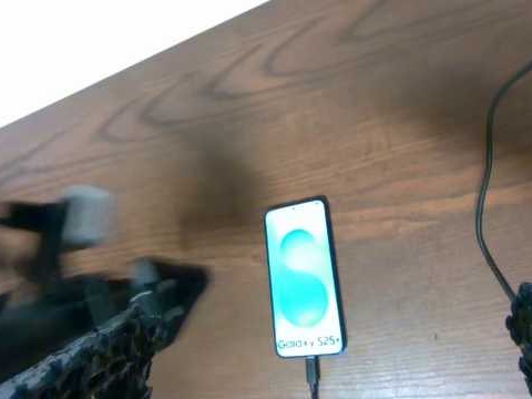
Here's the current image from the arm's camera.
Do we move right or left to line up with the phone near (305, 298)? left
What is the forward (approach-axis) distance from the jaw tips to the phone near (305, 298), in mm? 223 millimeters
